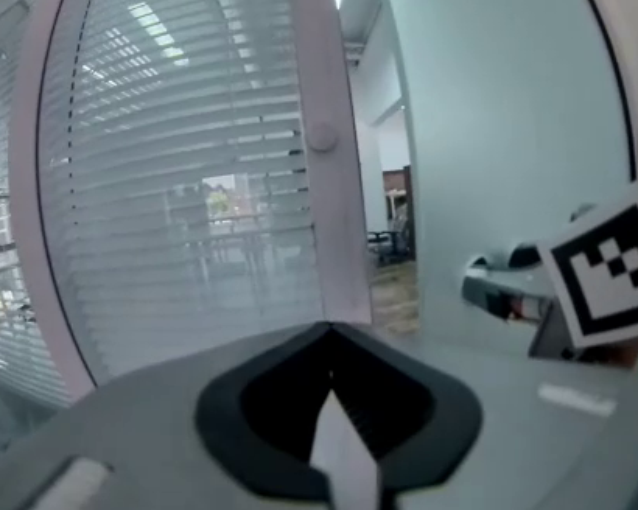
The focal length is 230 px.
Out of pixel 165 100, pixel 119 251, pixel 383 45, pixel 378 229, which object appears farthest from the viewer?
pixel 378 229

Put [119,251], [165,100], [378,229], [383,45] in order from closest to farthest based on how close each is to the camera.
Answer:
[165,100]
[119,251]
[383,45]
[378,229]

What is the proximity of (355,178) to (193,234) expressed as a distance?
0.19 metres

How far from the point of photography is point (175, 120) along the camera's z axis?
0.20 metres

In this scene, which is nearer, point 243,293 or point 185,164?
point 185,164

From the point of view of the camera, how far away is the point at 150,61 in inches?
7.03

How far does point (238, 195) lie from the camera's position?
23.6 cm

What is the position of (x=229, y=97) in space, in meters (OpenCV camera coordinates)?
(-0.098, -0.166, 0.205)

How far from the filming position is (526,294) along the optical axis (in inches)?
5.11

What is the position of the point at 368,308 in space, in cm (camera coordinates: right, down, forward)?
(5.7, 6.4, 27.6)

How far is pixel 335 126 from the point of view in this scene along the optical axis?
219 mm

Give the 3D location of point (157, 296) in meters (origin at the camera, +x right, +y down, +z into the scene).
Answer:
(-0.196, 0.057, 0.260)

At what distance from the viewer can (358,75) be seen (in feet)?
10.03

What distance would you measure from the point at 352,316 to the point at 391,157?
12.022 feet

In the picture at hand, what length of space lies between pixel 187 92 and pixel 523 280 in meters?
0.36

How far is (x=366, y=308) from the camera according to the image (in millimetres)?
275

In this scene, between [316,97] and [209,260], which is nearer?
[316,97]

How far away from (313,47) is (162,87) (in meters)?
0.18

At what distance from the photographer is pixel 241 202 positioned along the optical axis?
239 millimetres

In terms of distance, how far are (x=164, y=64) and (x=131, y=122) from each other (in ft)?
0.26

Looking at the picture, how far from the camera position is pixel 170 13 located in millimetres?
161

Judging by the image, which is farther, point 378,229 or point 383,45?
point 378,229

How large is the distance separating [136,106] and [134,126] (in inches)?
0.97
